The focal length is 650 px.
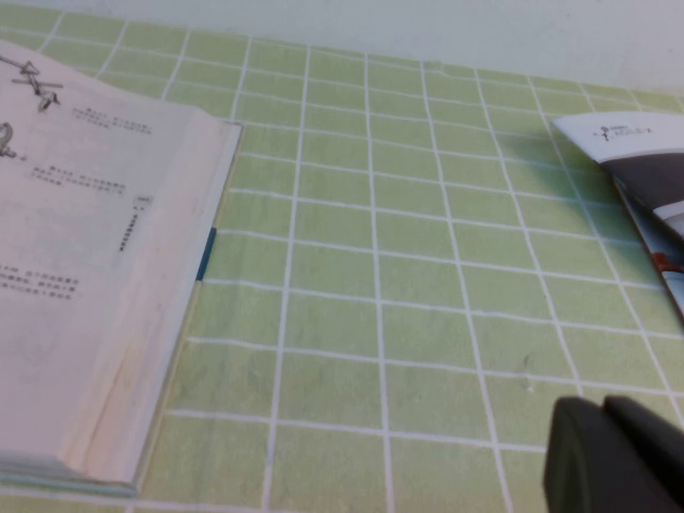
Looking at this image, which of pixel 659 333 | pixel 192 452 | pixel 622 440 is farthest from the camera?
pixel 659 333

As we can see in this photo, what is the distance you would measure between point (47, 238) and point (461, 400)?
21.4 centimetres

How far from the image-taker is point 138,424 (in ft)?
0.885

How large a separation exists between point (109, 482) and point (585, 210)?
0.343m

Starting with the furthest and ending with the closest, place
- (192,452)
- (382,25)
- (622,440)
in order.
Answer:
(382,25)
(192,452)
(622,440)

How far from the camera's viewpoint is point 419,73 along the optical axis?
548mm

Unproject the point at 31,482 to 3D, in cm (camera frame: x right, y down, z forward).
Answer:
(-11.6, 8.0, 24.7)

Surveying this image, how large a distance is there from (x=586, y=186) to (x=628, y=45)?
0.184 m

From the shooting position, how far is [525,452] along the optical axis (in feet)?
0.978

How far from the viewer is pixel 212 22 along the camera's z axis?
20.84 inches

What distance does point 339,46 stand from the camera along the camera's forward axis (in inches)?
21.73

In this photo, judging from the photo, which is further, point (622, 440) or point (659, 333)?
point (659, 333)

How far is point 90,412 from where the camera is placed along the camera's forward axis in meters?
0.263

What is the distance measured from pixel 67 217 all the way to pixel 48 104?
0.095 meters

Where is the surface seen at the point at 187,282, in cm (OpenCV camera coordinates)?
(-7.7, 0.6, 32.8)

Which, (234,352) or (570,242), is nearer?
(234,352)

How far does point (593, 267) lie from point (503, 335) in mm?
94

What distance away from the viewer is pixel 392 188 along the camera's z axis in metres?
0.425

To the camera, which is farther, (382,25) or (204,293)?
(382,25)

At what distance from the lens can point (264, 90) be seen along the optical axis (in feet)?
1.582

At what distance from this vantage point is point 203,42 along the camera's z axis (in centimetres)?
51.5

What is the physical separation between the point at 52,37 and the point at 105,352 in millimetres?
300

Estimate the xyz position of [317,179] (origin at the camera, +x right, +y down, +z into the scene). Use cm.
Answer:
(-1.4, -5.9, 41.7)
